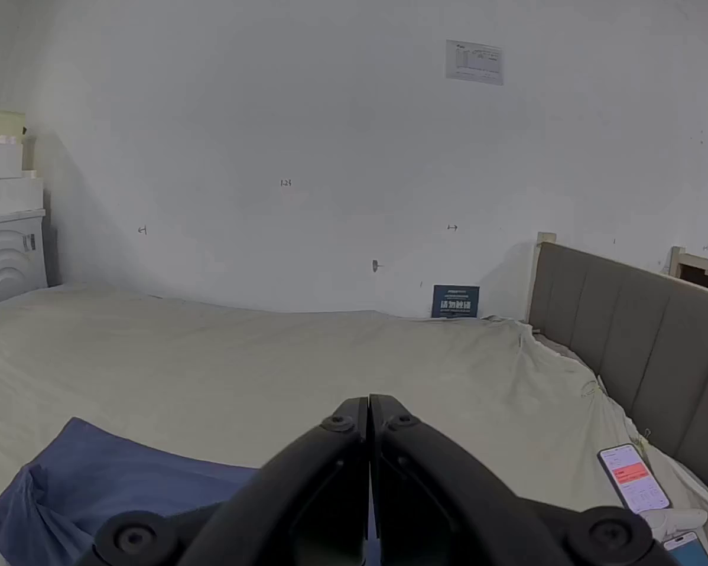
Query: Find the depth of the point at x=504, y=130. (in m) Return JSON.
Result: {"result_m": 1.071}
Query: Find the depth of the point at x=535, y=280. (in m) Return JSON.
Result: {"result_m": 1.096}
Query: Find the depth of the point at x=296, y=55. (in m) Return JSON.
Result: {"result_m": 1.051}
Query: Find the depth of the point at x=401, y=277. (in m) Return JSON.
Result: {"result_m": 1.227}
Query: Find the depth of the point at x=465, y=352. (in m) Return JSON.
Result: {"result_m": 0.893}
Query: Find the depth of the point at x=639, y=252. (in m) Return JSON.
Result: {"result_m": 1.132}
